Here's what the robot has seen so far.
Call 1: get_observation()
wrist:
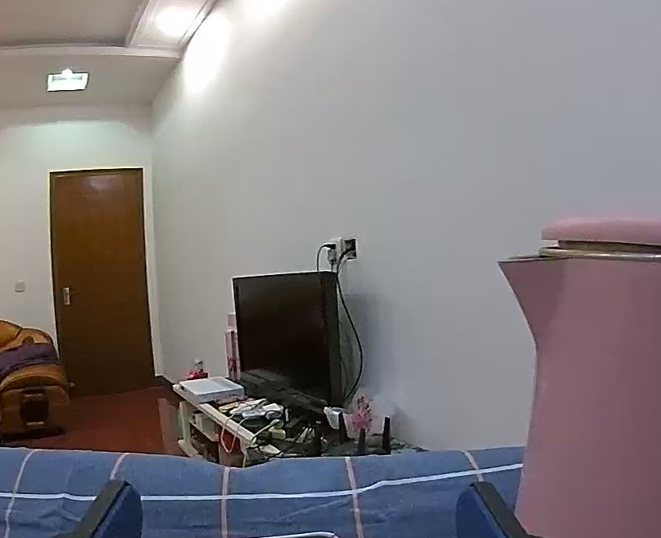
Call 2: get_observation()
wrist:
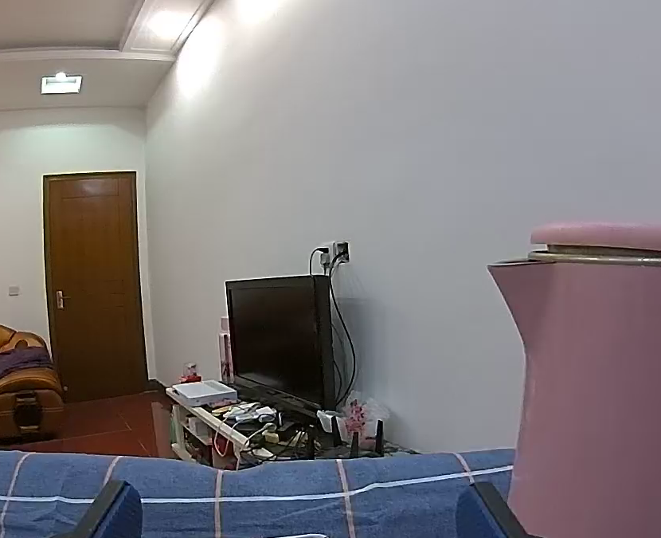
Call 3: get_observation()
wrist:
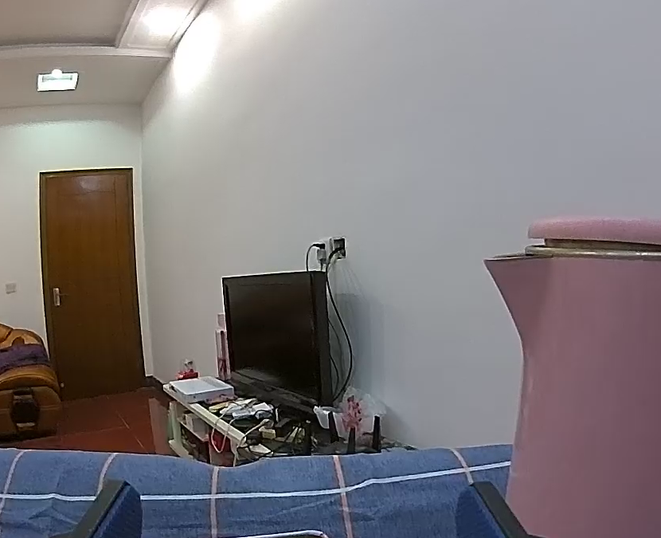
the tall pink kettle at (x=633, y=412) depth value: 14.7 centimetres
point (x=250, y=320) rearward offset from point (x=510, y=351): 85.9 centimetres
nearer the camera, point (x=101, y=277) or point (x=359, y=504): point (x=359, y=504)
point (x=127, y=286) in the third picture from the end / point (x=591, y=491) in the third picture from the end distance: 452.5 centimetres
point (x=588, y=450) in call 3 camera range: 16.3 centimetres
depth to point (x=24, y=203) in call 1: 374.3 centimetres
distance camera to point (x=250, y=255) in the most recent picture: 238.0 centimetres
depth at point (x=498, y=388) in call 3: 116.4 centimetres
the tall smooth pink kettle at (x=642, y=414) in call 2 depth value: 14.5 centimetres
